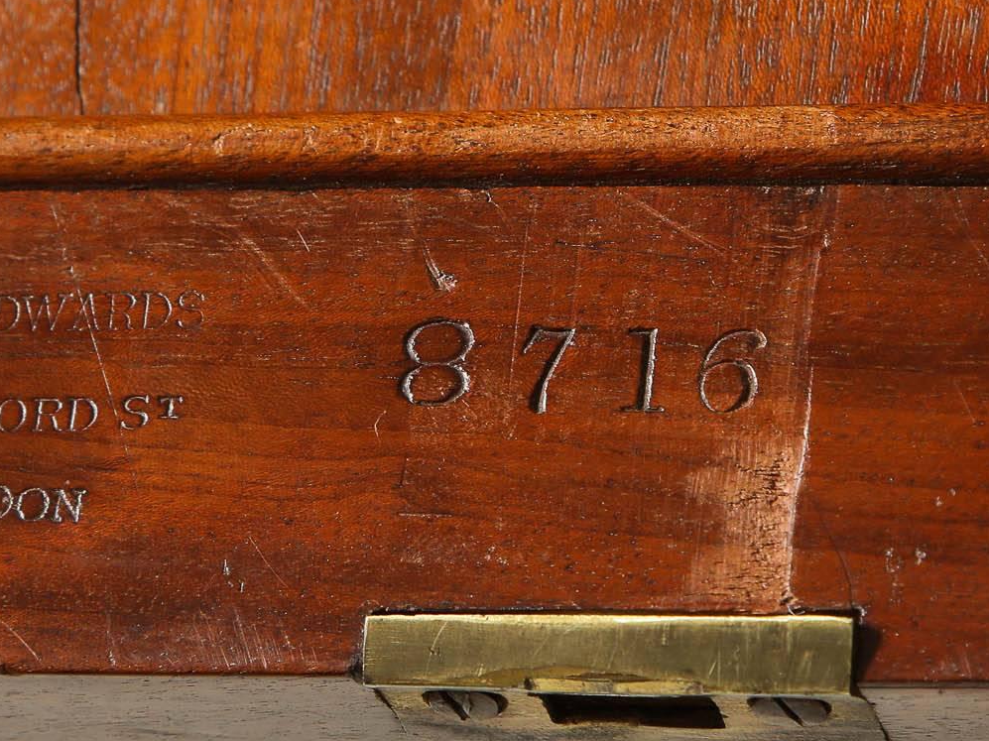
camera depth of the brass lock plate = 20.7 cm.
